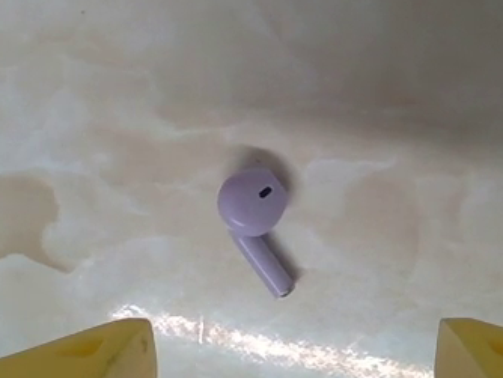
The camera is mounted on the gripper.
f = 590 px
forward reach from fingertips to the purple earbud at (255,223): 48mm
